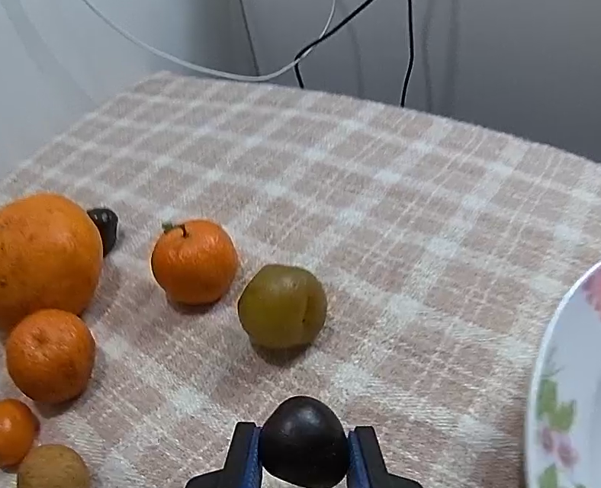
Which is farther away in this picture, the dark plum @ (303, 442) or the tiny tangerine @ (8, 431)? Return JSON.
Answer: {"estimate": "tiny tangerine"}
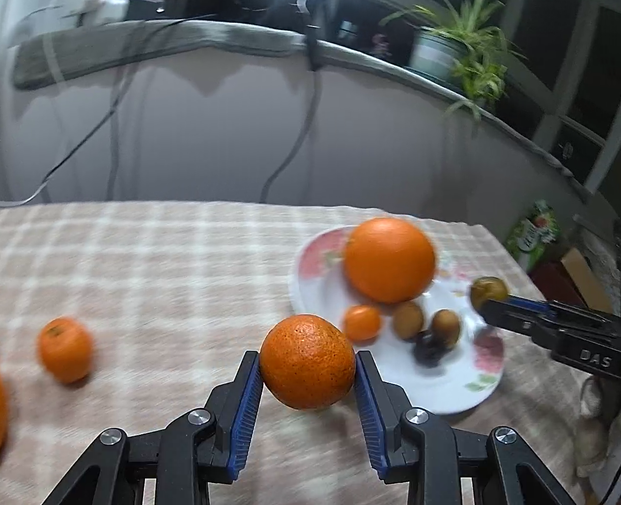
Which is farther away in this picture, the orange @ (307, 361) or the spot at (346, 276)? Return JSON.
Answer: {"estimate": "spot at (346, 276)"}
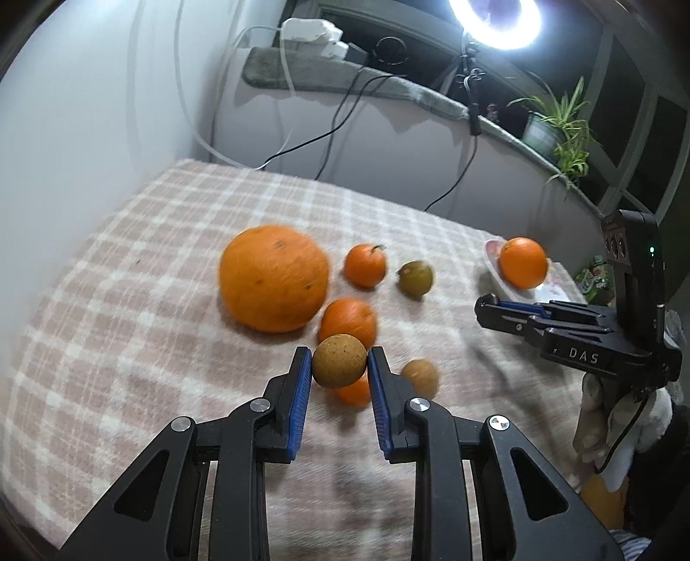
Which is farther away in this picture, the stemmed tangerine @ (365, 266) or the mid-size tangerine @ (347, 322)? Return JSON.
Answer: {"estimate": "stemmed tangerine"}
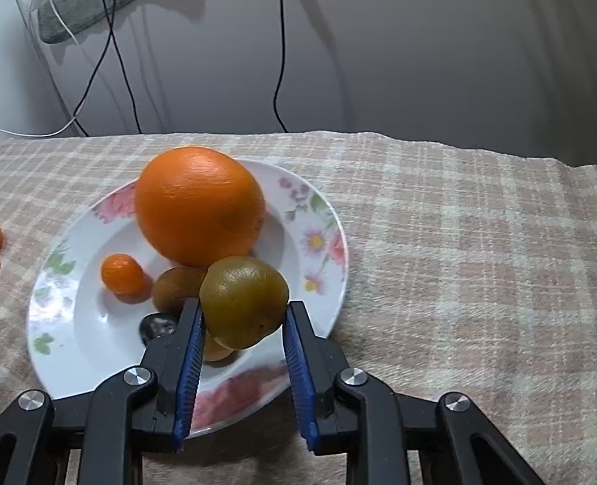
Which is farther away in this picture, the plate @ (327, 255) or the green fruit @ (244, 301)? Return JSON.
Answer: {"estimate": "plate"}
